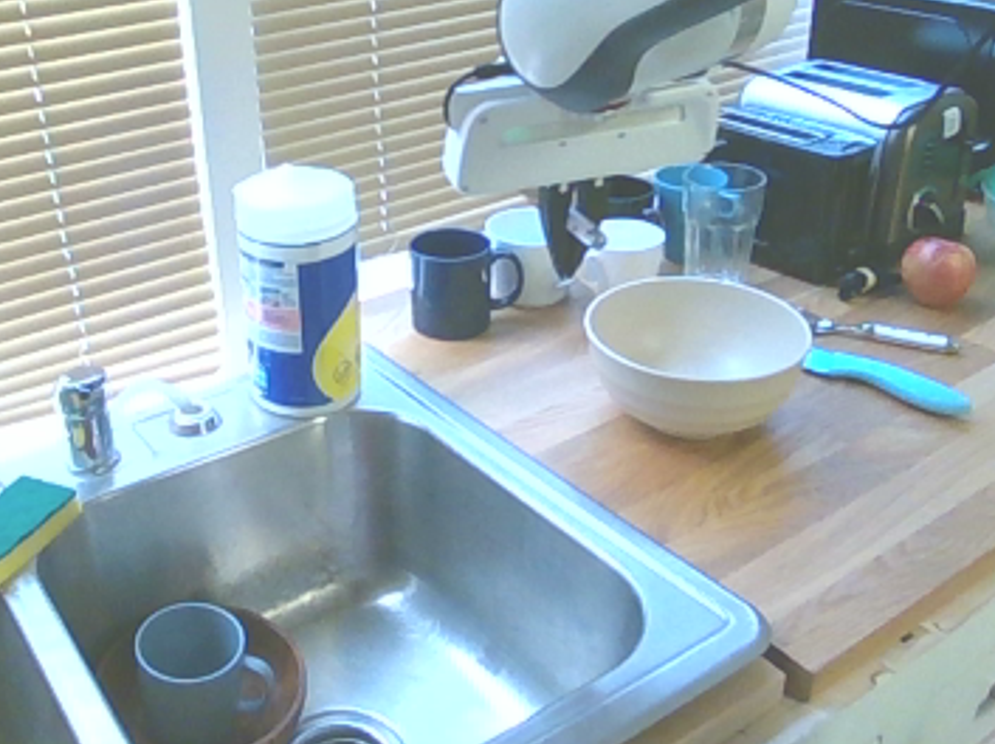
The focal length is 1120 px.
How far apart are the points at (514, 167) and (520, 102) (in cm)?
5.2
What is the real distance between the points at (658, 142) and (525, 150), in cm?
10.2
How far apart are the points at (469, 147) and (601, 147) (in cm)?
10.1
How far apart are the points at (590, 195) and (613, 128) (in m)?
0.062
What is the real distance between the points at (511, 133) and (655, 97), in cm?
10.1
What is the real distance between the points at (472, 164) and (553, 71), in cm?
18.5
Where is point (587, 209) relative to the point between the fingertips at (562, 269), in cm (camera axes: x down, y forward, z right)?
-4.5, -4.5, 1.0
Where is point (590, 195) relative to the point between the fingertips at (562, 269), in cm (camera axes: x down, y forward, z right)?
-5.5, -5.3, 1.0
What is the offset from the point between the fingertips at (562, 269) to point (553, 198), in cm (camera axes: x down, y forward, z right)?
-5.3, -5.9, -1.8
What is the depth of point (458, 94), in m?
0.764
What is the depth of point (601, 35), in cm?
57.3
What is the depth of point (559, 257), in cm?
86.3
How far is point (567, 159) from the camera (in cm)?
79.9
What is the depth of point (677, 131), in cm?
80.6
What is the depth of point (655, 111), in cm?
79.4
